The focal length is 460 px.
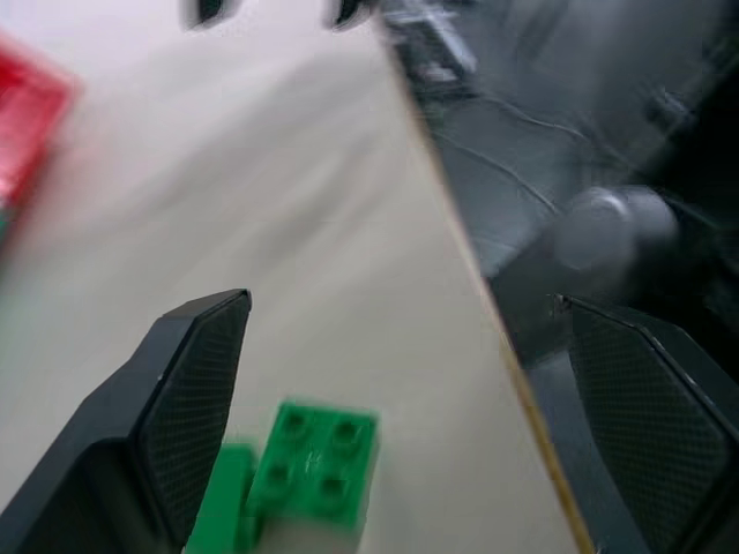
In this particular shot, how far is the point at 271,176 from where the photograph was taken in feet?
0.822

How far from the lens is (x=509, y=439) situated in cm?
14.4

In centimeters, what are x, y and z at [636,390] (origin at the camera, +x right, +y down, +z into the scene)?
(4.4, 1.9, 7.4)

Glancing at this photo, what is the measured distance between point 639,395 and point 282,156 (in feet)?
0.745

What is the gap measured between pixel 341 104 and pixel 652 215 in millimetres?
253

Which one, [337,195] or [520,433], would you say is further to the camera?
[337,195]

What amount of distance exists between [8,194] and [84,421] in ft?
0.696

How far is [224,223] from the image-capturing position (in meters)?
0.230

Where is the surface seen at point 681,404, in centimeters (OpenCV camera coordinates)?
(4.5, 1.8, 6.5)

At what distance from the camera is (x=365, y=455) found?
127mm

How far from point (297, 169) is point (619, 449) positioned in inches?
8.36

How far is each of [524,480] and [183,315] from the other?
11.2 centimetres

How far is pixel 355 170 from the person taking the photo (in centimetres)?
24.3

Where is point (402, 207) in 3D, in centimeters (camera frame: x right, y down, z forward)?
(1.6, -3.4, 21.9)

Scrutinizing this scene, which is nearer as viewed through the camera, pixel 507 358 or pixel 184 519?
pixel 184 519

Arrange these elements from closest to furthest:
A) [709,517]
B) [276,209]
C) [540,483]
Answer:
1. [709,517]
2. [540,483]
3. [276,209]

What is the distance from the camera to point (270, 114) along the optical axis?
0.949ft

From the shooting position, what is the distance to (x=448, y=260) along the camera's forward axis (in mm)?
194

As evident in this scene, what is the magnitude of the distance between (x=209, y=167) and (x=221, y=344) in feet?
0.670

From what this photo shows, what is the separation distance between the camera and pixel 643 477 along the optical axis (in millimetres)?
72

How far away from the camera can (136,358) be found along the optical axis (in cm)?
6.7

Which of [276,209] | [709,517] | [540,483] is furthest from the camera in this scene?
[276,209]
